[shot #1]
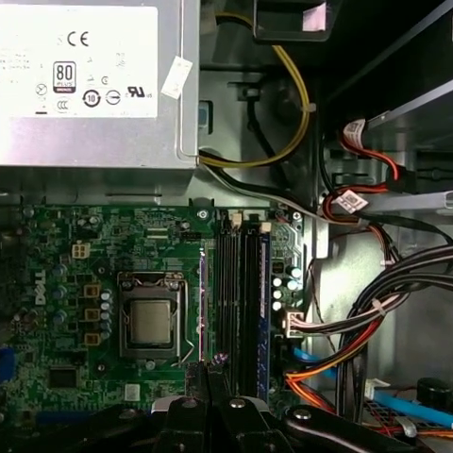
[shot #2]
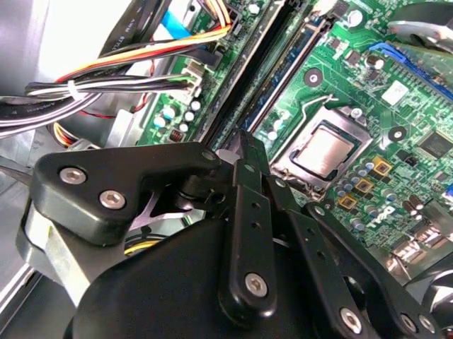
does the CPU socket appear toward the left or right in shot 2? right
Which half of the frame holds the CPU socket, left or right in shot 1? left
